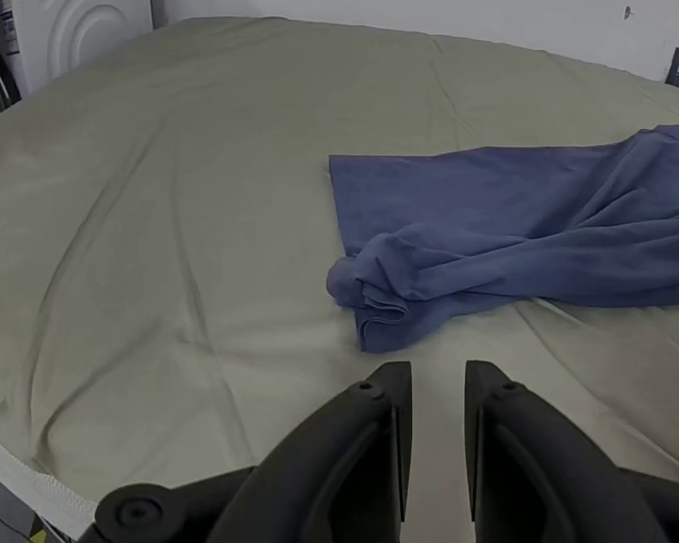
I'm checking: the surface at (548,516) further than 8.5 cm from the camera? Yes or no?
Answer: No
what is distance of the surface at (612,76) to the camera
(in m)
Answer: 0.704 m
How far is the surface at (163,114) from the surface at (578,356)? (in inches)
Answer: 22.8 in
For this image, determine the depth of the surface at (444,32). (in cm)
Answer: 96.0 cm
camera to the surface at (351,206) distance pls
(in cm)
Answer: 35.1 cm
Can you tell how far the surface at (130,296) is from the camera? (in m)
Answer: 0.285 m
